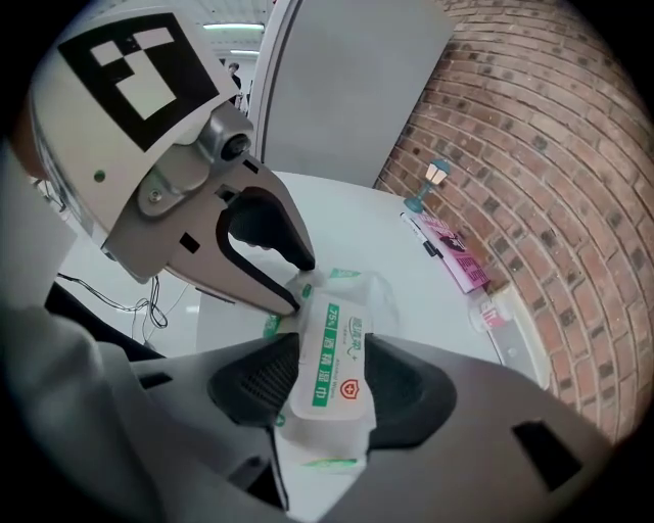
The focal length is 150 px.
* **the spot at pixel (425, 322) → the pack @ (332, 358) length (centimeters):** 17
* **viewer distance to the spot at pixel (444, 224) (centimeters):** 41
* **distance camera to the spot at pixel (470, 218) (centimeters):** 36
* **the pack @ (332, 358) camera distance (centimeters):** 11
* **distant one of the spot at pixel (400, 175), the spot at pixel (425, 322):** spot at pixel (400, 175)
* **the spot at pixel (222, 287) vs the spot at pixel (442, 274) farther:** spot at pixel (442, 274)
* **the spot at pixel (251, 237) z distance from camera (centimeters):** 14
